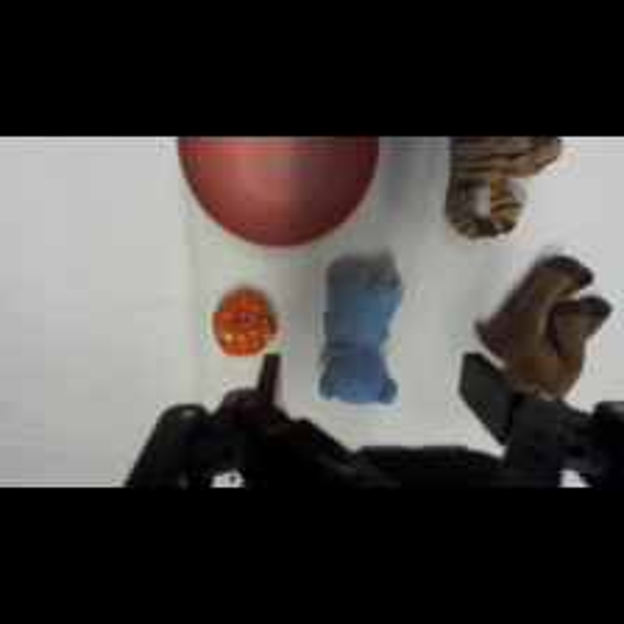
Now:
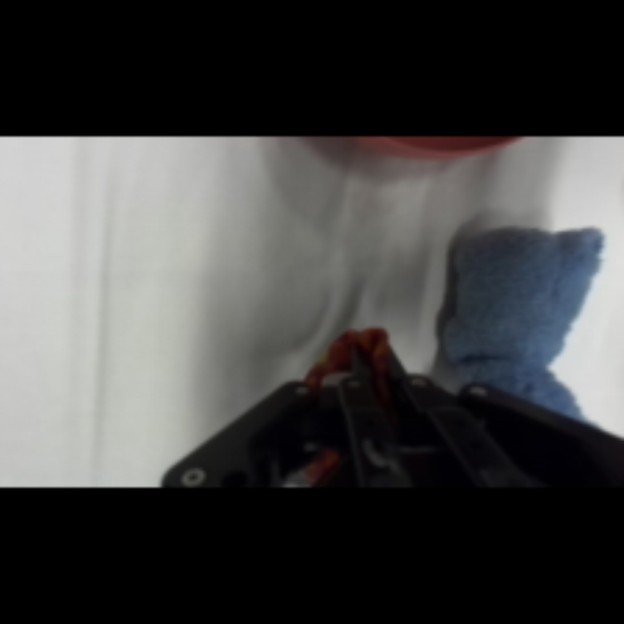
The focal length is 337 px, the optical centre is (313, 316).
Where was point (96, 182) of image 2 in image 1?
[118, 255]
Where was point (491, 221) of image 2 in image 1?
[351, 257]
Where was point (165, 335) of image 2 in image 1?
[167, 333]
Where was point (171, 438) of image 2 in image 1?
[179, 387]
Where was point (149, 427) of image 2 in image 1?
[166, 382]
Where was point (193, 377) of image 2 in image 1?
[186, 355]
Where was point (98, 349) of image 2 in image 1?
[134, 342]
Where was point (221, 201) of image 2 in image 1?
[186, 259]
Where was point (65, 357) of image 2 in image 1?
[118, 347]
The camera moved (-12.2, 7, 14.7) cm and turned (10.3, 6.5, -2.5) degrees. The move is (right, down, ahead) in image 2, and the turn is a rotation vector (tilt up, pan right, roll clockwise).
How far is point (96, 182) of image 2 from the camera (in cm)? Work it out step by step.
In image 1: (118, 255)
Lens distortion: small
Without the rotation = (118, 255) rotated by (-10.3, -6.5, 2.5) degrees = (69, 304)
Shift in y = 304 − 182 = 122 px
Pixels from centre = 304 − 316 = -12 px
Depth = (focal length × move down − pixels from centre × move ahead) ÷ shift = (337 × 7 − (-12) × 14.7) ÷ 122 = (2359 − (-176.4)) ÷ 122 = 2535.4 ÷ 122 = 20.8 cm
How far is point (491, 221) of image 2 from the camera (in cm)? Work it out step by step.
In image 1: (351, 257)
Lens distortion: small
Without the rotation = (351, 257) rotated by (-10.3, -6.5, 2.5) degrees = (313, 319)
Shift in x = 313 − 491 = -178 px
Pixels from centre = 313 − 313 = 0 px
Depth = (focal length × move right − pixels from centre × move ahead) ÷ shift = (337 × (-12.2) − 0 × 14.7) ÷ (-178) = (-4111.4 − 0) ÷ (-178) = -4111.4 ÷ (-178) = 23.1 cm
